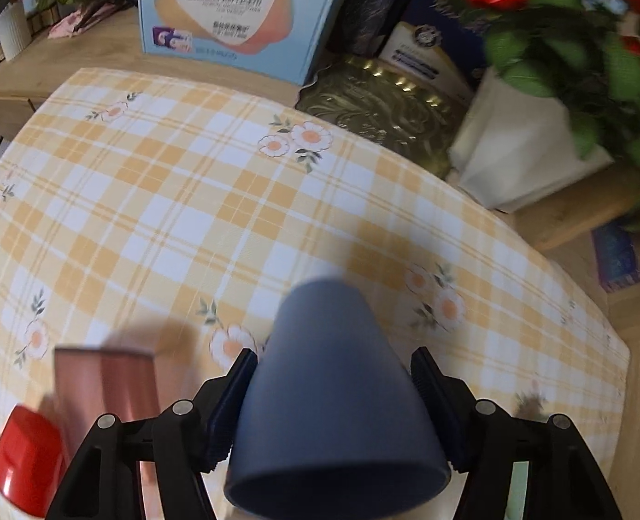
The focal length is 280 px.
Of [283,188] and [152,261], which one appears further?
[283,188]

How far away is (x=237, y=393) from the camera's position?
89 millimetres

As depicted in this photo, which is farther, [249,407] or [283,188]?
[283,188]

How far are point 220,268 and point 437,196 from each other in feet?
0.701

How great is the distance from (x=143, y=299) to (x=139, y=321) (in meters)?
0.015

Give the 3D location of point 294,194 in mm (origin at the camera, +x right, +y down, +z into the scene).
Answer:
(-20, -52, 221)

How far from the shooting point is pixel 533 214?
29.4 cm

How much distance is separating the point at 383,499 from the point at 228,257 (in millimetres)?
168

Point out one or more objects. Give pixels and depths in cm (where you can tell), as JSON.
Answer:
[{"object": "chequered tablecloth", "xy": [160, 211], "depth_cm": 18.7}, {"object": "box", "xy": [238, 17]}, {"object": "dark blue cup", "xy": [331, 414], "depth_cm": 6.9}, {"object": "copper cup", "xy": [105, 386], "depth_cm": 13.4}, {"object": "flower vase", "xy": [529, 156], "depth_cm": 20.7}, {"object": "red cup", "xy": [26, 464]}]

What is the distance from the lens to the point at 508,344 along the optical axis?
9.10 inches

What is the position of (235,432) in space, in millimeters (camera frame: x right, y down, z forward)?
(-28, 55, 77)

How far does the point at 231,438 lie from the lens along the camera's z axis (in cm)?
7.6

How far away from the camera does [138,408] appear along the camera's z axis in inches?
5.31

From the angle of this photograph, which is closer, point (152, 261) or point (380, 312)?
point (152, 261)

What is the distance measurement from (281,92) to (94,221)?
245mm

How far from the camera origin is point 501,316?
23.9 cm

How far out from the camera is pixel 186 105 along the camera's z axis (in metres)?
0.226

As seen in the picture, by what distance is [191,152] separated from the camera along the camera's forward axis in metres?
0.210
